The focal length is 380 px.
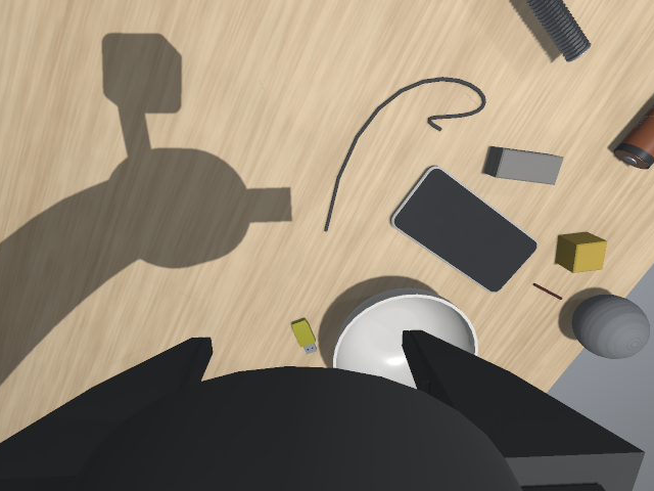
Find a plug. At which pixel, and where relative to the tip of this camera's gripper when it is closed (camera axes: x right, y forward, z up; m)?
(305,335), offset (-0.017, 0.280, -0.063)

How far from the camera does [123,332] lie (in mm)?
404

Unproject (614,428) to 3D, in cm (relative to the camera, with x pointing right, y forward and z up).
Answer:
(115.6, 153.6, -73.4)

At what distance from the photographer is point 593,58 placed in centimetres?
34.1

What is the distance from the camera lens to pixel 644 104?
1.177 ft

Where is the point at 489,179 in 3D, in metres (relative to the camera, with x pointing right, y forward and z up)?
(0.159, 0.374, 0.064)

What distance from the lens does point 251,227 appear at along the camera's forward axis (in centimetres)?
37.4

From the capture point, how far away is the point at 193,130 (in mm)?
339

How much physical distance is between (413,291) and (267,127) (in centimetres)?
20.0

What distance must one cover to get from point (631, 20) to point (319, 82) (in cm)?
27.7

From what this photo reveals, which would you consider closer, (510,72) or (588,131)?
(510,72)

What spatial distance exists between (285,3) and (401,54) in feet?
0.341

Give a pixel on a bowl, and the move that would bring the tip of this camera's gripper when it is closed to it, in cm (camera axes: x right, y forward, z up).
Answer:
(385,328), offset (7.1, 28.9, -5.9)

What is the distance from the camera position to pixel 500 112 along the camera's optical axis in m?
0.352

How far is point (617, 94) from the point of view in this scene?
35.4cm

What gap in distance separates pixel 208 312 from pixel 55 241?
0.515ft

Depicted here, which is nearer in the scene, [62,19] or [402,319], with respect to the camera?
[62,19]

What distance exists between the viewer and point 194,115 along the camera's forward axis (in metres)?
0.335

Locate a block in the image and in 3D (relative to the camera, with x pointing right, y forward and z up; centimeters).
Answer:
(523, 165), at (17.7, 34.4, 7.2)

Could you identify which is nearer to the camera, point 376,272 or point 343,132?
point 343,132

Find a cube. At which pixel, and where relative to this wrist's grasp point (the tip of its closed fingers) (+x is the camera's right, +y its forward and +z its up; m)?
(580, 252), offset (0.255, 0.243, 0.026)

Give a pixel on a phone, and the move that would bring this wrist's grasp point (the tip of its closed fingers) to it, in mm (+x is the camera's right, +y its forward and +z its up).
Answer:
(463, 229), offset (142, 250, 48)
